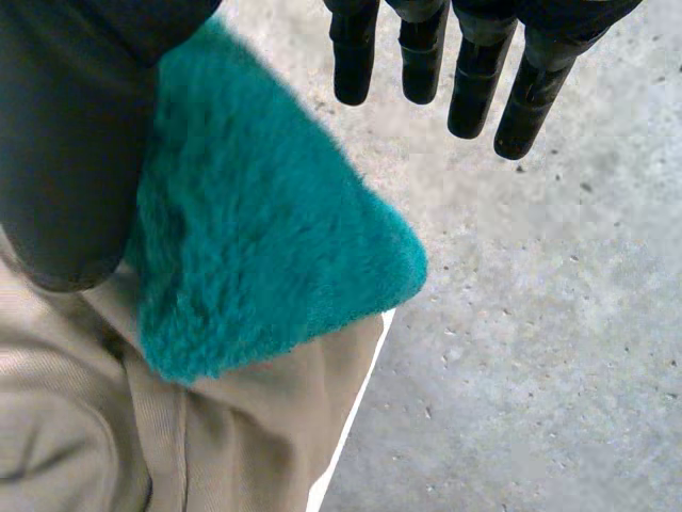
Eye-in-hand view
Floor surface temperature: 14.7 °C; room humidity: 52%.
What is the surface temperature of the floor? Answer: 14.7 °C
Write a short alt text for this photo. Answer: A fuzzy teal cloth lies on tan fabric beside a speckled grey floor, with black robotic fingers at the top.
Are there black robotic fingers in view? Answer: Yes, at the top.
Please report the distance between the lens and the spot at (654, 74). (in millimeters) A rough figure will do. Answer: 433 mm
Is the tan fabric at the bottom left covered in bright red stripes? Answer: No, it's plain tan.
